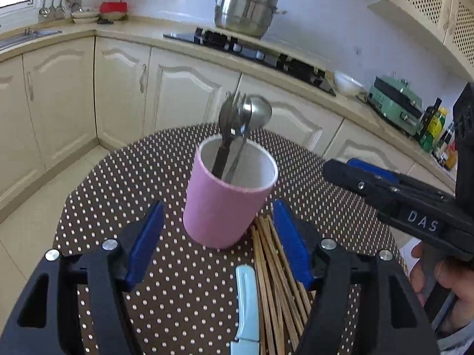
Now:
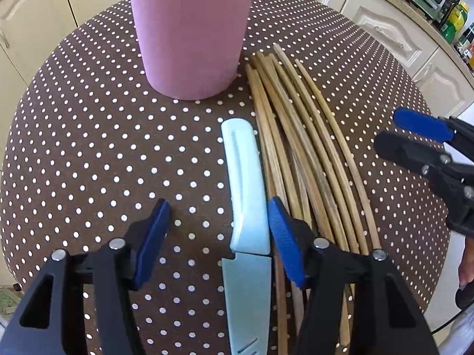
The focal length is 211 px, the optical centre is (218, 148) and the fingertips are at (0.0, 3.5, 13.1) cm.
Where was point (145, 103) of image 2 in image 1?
[184, 245]
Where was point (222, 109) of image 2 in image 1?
[234, 256]
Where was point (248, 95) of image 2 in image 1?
[250, 247]
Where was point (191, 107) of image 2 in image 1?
[214, 253]
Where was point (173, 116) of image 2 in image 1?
[202, 258]
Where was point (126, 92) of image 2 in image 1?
[169, 233]
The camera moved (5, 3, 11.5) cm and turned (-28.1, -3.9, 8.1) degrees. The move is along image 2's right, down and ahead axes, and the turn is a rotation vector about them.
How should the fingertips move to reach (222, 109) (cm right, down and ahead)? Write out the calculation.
Match in image 1: (234, 256)
Lens distortion: too large to triangulate
Estimated depth: about 14.4 cm
Right of the camera = (x - centre x) * depth / focal length = (222 - 218) * 14.4 / 211 = 0.3 cm
Down from the camera = (y - centre y) * depth / focal length = (109 - 148) * 14.4 / 211 = -2.7 cm
From the fingertips = (right, down, depth) - fingertips = (0.3, -2.7, 14.4) - (0.0, 3.5, 13.1) = (0.3, -6.2, 1.3) cm
Between the fingers? no
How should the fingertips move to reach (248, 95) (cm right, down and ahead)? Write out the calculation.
Match in image 1: (250, 247)
Lens distortion: too large to triangulate
Estimated depth: about 15.2 cm
Right of the camera: about 2.3 cm
Down from the camera: about -4.0 cm
From the fingertips = (right, down, depth) - fingertips = (2.3, -4.0, 15.2) - (0.0, 3.5, 13.1) = (2.3, -7.5, 2.1) cm
Between the fingers? no
